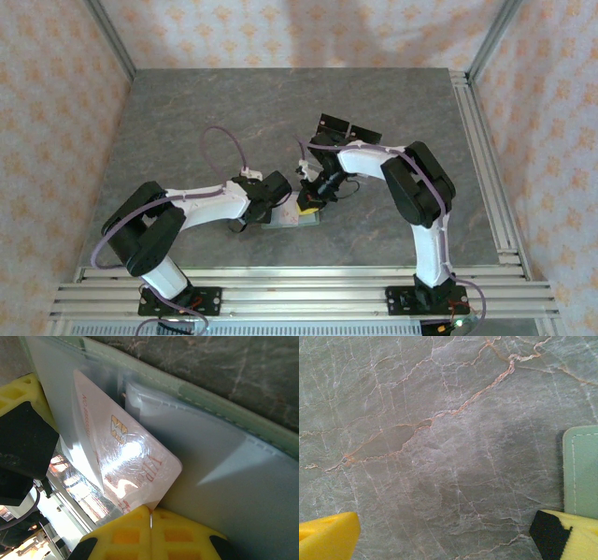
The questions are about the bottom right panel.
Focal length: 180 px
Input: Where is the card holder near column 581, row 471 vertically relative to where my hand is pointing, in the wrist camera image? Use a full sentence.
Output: The vertical component of the card holder near column 581, row 471's offset from the gripper axis, in the wrist image, is 0.026 m up.
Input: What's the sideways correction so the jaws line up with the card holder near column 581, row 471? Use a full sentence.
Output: Centering the tool tip on the card holder near column 581, row 471 calls for a sideways translation of 0.061 m to the right.
